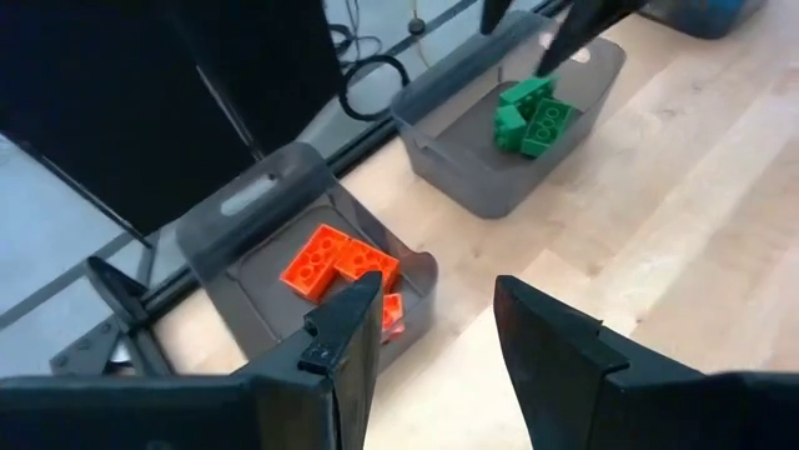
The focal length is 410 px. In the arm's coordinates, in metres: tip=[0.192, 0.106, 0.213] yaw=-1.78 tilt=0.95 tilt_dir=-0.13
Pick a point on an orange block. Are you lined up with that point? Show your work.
Orange block: at (308, 274)
Where the gripper would land if lowered straight down: (453, 426)
Error right in the image ≈ -0.115 m
Error up in the image ≈ 0.119 m
Image right, in the arm's axes = (cos(yaw), sin(yaw)) = (cos(-1.78), sin(-1.78)) = (-0.208, -0.978)
Image up, in the arm's axes = (-sin(yaw), cos(yaw)) = (0.978, -0.208)
Move = error right × image right + error up × image up = -0.115 × (-0.208, -0.978) + 0.119 × (0.978, -0.208) = (0.140, 0.088) m
Target = tip + move = (0.192, 0.106) + (0.140, 0.088) = (0.332, 0.194) m
Distance to move = √(0.140² + 0.088²) = 0.165 m
Lined up (within 0.02 m)? 0.165 ≥ 0.02, so no
